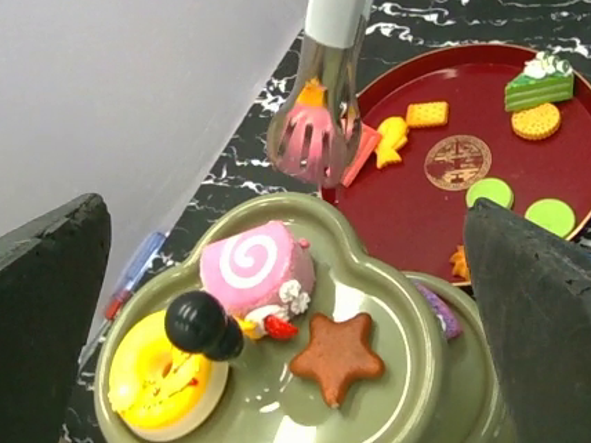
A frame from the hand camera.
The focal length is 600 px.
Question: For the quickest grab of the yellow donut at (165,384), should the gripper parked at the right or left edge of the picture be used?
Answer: left

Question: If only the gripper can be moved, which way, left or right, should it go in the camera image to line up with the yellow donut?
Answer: left

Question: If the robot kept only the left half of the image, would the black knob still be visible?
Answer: yes

